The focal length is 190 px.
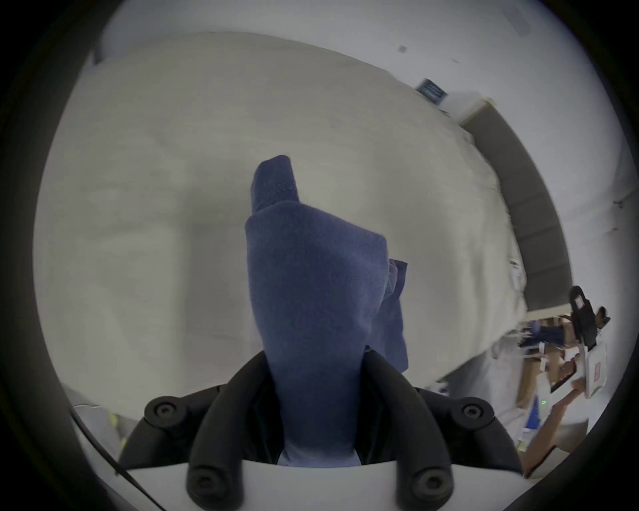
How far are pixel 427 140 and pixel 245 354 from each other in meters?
0.65

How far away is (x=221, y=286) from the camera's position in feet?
0.55

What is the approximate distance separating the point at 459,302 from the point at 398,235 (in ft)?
0.69

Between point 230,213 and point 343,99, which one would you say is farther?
point 343,99

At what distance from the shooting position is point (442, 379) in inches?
9.91

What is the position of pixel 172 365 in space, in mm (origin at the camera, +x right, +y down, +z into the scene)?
(-146, 108, 127)

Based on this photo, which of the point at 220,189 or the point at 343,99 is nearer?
the point at 220,189

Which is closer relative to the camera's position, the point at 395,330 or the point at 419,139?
the point at 395,330

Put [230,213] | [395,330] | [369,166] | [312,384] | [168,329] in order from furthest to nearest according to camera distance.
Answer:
[369,166], [395,330], [230,213], [168,329], [312,384]

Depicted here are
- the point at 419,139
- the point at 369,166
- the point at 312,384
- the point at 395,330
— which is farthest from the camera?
the point at 419,139

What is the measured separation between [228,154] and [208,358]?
9.18 inches

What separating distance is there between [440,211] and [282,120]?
35.4 centimetres

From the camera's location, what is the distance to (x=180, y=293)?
14.9 centimetres

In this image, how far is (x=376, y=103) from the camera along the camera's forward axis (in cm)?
37.8

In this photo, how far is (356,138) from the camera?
0.29m

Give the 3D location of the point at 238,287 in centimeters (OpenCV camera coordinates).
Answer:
(-8.1, 3.1, 17.3)

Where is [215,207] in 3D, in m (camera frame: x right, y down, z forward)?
(-0.113, -0.053, 0.180)

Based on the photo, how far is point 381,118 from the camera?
14.05 inches

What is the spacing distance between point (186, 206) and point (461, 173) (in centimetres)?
71.4

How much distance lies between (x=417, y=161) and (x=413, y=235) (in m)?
0.21

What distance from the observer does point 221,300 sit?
16.4cm

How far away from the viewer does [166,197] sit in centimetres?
15.9

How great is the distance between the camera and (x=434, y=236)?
0.32 meters
